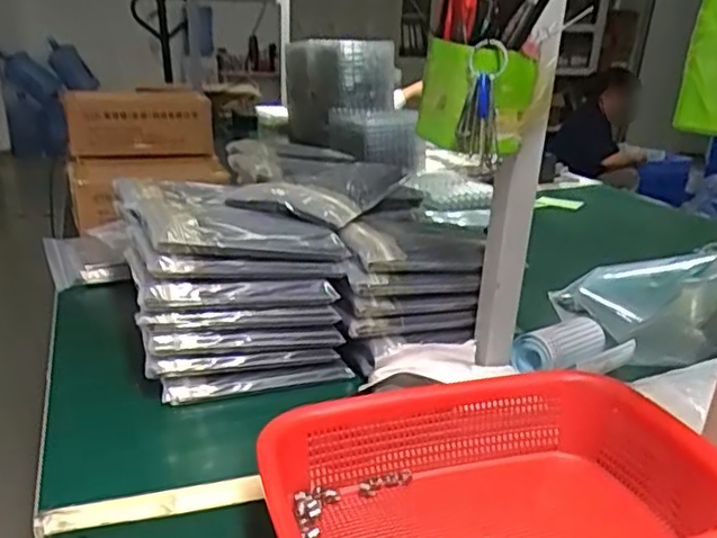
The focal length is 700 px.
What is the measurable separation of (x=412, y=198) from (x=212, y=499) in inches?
18.50

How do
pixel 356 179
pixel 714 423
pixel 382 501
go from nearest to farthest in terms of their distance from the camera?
pixel 714 423 → pixel 382 501 → pixel 356 179

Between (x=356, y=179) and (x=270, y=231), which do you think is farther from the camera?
(x=356, y=179)

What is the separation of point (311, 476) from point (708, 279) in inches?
21.56

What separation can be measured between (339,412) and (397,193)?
1.293 feet

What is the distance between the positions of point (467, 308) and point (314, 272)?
174 millimetres

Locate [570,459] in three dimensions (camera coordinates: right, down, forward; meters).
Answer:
(0.169, 0.155, 0.542)

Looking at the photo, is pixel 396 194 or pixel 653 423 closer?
pixel 653 423

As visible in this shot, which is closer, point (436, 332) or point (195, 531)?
point (195, 531)

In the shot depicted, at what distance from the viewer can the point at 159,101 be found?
144.2cm

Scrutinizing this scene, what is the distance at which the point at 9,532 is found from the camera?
6.404 feet

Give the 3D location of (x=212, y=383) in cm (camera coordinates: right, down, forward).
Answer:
(-14.5, 11.5, 67.3)

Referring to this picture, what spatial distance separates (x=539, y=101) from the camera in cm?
64.2

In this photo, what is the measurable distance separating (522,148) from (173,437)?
16.86 inches

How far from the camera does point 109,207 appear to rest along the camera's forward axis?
4.058ft

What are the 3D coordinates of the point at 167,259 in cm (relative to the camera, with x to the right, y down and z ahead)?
(-17.6, -0.5, 64.1)

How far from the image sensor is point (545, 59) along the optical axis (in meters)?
0.634

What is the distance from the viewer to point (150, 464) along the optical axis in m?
0.661

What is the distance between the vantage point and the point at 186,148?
5.080 feet

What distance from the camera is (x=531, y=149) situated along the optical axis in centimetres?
65.8

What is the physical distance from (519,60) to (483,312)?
0.849 feet

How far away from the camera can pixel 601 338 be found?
0.784 meters

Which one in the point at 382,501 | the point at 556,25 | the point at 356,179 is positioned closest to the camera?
the point at 382,501
